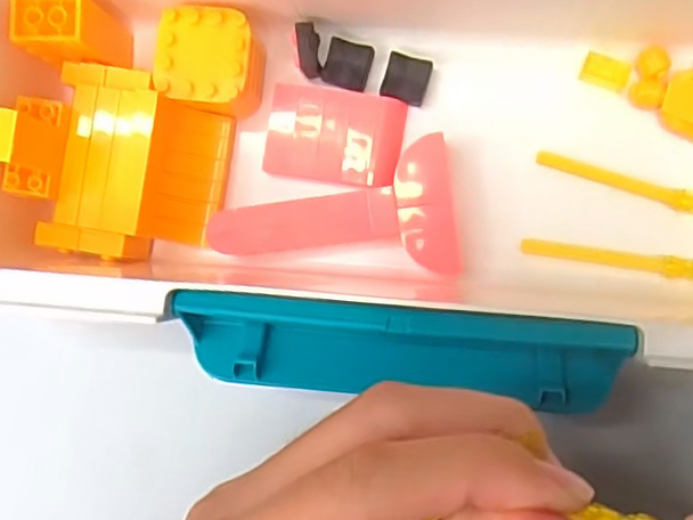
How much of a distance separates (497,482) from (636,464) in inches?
5.36

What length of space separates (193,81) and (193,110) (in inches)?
0.51

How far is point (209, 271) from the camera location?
27.1 cm

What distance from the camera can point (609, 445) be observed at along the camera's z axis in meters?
0.247

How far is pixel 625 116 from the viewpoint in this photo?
0.251 metres

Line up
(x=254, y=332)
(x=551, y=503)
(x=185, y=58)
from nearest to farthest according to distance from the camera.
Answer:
(x=551, y=503), (x=254, y=332), (x=185, y=58)

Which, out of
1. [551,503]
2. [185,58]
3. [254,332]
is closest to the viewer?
[551,503]

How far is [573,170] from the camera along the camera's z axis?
0.252 meters

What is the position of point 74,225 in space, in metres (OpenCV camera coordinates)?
(-0.091, -0.012, 0.248)

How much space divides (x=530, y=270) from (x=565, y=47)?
79 mm

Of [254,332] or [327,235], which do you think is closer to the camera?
[254,332]

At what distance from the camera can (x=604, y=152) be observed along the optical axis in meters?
0.252

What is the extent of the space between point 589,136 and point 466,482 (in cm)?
15.9

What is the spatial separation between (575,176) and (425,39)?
0.072m

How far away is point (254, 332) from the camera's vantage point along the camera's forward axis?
21.7cm

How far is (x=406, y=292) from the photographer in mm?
264

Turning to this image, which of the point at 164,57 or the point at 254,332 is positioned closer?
the point at 254,332

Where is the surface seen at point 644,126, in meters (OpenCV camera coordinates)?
(0.104, -0.047, 0.251)

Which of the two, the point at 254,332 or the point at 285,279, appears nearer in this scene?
the point at 254,332

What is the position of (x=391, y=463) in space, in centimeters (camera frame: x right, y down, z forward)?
(0.8, 3.8, 13.6)

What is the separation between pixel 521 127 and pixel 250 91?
9.9cm

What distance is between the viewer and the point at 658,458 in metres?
0.245

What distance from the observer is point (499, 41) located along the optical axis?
0.255 metres
